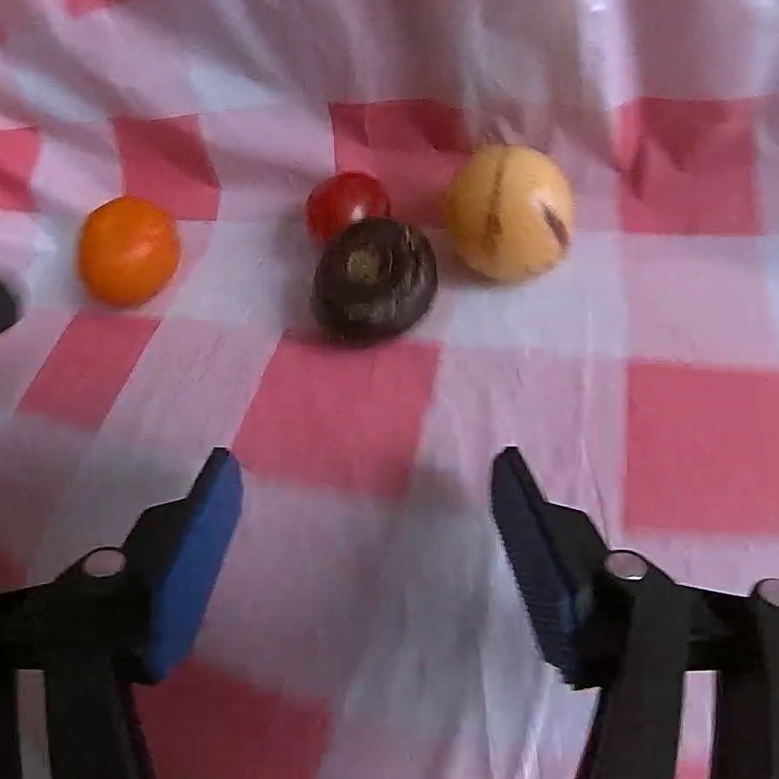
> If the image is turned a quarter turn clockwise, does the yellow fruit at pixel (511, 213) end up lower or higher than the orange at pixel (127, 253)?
lower
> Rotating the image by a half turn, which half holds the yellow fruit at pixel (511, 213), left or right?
left
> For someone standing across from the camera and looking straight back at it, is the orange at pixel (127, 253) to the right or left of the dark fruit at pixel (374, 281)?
right
